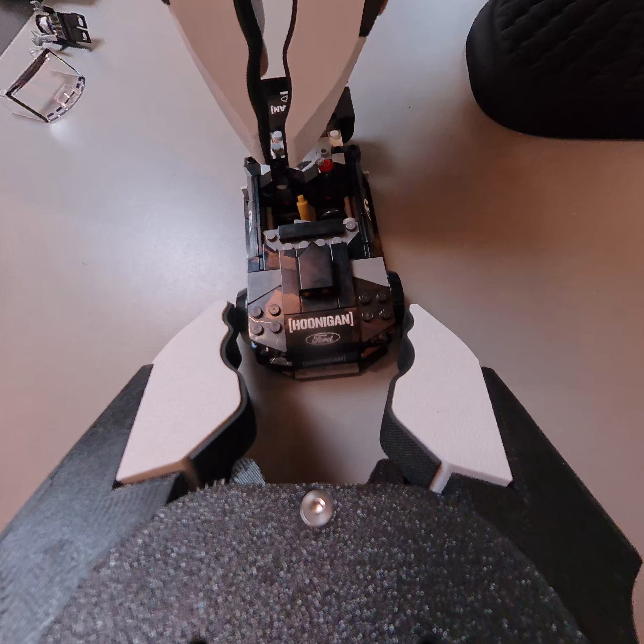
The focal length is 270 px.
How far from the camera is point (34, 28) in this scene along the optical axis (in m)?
0.227

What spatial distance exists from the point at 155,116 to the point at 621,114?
303 millimetres

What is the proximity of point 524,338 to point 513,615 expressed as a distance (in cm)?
13.3

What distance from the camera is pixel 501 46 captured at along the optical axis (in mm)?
175

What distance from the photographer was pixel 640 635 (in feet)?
0.349

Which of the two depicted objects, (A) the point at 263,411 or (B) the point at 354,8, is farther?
(A) the point at 263,411

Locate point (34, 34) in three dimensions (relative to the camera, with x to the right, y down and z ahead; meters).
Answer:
(-0.223, -0.223, 0.209)

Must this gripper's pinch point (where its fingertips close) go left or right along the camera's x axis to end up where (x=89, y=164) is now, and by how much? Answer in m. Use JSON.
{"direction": "left", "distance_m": 0.157}

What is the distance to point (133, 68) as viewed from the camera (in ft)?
0.686

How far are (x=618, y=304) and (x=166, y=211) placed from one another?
0.869 ft

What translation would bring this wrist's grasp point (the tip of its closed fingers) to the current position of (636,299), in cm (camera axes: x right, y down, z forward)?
(16.9, -0.3, 0.1)

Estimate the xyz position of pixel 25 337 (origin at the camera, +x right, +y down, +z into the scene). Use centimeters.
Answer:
(-16.4, 0.9, 15.0)

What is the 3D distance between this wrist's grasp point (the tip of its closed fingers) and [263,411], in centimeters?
6.2

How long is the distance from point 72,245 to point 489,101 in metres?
0.282

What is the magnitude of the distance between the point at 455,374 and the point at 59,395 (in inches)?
7.40

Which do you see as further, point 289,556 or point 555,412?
point 555,412

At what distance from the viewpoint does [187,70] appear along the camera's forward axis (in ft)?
0.677

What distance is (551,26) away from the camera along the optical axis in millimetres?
176

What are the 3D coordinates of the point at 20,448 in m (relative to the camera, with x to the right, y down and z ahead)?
(-0.149, 0.063, 0.133)

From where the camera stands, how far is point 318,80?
0.099 meters

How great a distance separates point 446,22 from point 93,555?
1.139ft

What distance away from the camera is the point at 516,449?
6.4 cm

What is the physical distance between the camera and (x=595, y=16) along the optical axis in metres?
0.176

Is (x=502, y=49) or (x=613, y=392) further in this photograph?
(x=502, y=49)

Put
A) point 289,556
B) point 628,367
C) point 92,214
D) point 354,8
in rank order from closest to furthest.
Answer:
point 289,556 → point 354,8 → point 628,367 → point 92,214

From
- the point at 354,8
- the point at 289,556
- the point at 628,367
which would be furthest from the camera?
the point at 628,367

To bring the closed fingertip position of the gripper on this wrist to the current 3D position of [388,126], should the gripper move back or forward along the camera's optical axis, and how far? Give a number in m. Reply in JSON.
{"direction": "forward", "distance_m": 0.041}
